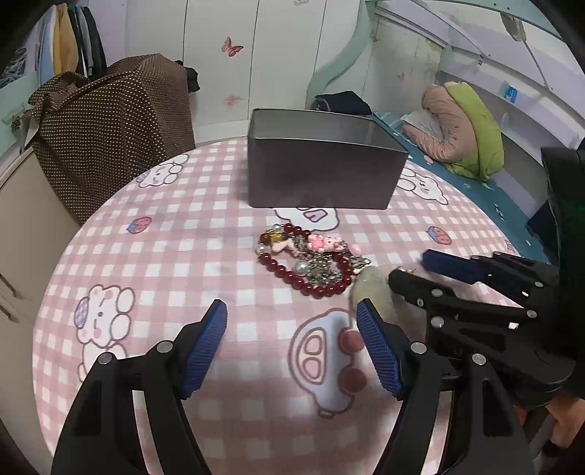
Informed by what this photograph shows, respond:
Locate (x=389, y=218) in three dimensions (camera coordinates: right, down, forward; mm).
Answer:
(98, -27, 216)

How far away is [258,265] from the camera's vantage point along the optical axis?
16.4 centimetres

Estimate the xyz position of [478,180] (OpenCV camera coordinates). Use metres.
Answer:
(1.205, -0.418, 1.067)

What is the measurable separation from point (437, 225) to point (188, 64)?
142.3cm

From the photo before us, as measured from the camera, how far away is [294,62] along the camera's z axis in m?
1.066

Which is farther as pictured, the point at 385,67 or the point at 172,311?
the point at 385,67

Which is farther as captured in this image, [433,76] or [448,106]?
[433,76]

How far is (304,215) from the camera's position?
0.206 metres

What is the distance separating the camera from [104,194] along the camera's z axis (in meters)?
0.569

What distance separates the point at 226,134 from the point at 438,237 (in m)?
1.191

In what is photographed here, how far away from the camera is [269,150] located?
16.4 centimetres

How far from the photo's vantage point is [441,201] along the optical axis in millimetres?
256

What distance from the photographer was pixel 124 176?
52.8 centimetres

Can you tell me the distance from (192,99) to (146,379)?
146.7 cm

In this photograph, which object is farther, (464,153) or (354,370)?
(464,153)

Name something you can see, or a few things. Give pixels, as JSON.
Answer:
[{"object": "red bead bracelet", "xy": [311, 281]}]

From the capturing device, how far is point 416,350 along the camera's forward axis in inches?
2.77

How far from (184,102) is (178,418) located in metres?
1.041
